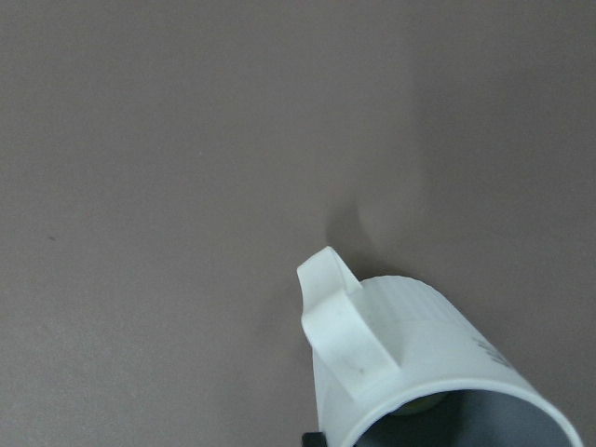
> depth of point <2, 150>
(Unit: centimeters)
roughly 20.4 centimeters
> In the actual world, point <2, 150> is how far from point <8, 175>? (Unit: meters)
roughly 0.012 meters
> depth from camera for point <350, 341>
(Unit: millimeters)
roughly 140 millimeters
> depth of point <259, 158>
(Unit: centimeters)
roughly 20.7 centimeters
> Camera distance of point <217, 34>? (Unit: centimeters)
roughly 19.3 centimeters
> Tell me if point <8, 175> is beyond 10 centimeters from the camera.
yes
